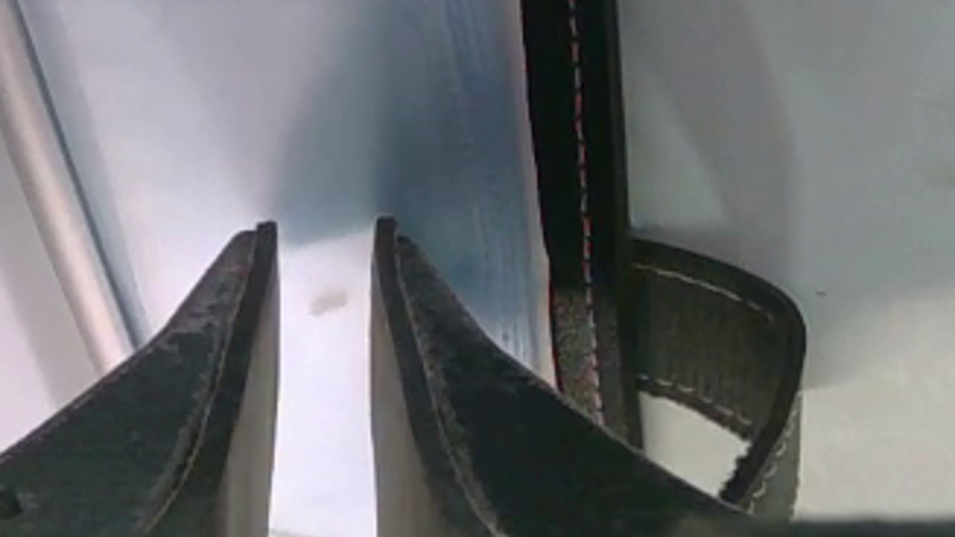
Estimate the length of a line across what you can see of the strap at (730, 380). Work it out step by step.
Physical size ≈ 1.9 cm
Edge pixels: (636, 375), (802, 384)
Size in pixels = √((802 - 636)² + (384 - 375)²) = 166 px
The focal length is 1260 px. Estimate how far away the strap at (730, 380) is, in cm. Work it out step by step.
Depth = focal length × physical size / size in pixels = 1260 × 1.9 / 166 = 14.4 cm
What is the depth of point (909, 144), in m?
0.120
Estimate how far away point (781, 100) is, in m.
0.124
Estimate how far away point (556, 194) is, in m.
0.137
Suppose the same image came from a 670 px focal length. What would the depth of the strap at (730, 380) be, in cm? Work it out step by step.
Depth = focal length × physical size / size in pixels = 670 × 1.9 / 166 = 7.7 cm
